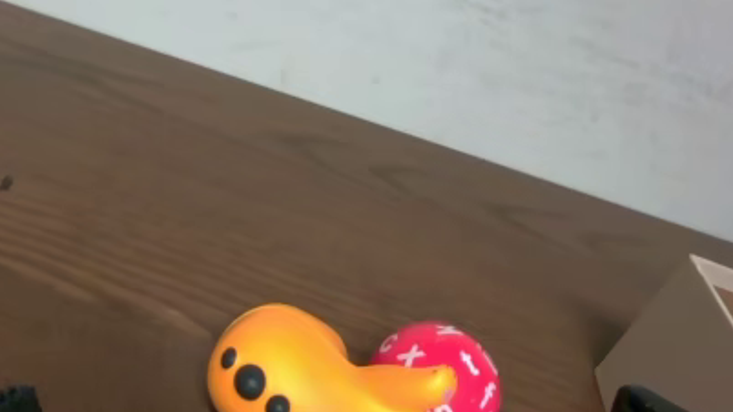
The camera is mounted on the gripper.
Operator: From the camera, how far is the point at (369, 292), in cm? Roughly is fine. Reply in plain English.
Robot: The range from the camera to the point at (369, 292) is 39 centimetres.
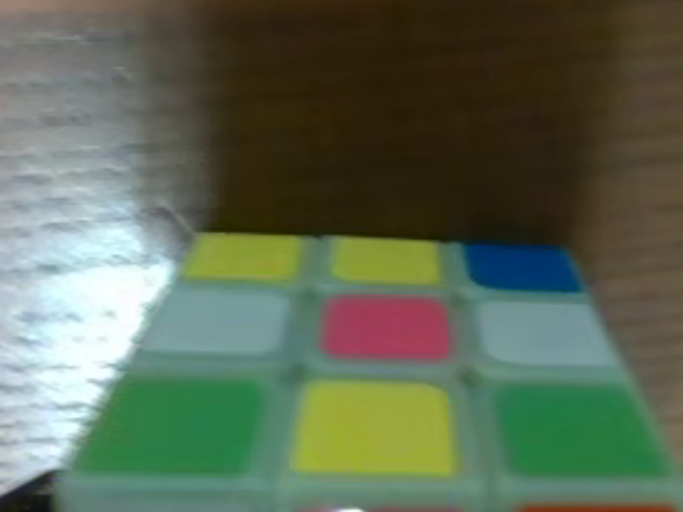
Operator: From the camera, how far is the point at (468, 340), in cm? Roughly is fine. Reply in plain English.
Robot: The range from the camera to the point at (468, 340) is 9 centimetres.
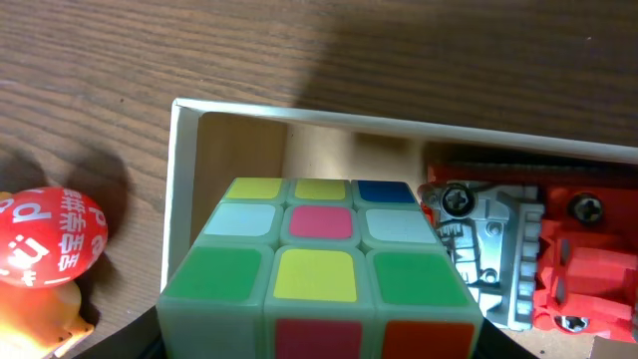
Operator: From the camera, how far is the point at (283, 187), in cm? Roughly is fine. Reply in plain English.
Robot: The range from the camera to the point at (283, 187) is 10 centimetres.
